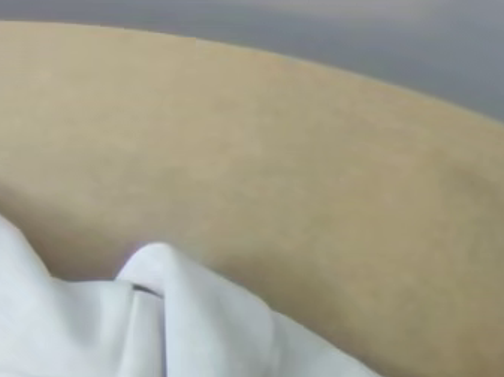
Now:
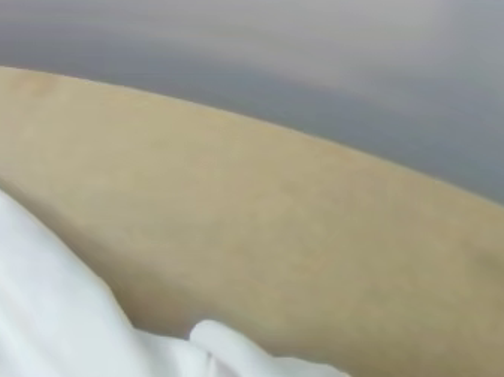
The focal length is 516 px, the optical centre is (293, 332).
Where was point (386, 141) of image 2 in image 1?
[354, 63]
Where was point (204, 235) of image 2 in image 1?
[126, 167]
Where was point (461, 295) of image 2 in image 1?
[432, 217]
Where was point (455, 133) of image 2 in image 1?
[429, 50]
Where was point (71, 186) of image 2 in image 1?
out of view
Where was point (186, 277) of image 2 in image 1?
[105, 215]
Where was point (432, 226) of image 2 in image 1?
[395, 139]
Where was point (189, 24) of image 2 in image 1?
out of view
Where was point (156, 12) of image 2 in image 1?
out of view
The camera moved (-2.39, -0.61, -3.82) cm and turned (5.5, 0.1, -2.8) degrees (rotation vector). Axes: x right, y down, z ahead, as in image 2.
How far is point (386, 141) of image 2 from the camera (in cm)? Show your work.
In image 1: (354, 63)
Lens distortion: too large to triangulate
Depth by eye: about 40.7 cm
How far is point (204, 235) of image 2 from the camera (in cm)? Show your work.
In image 1: (126, 167)
Lens distortion: too large to triangulate
Depth by eye: about 24.3 cm
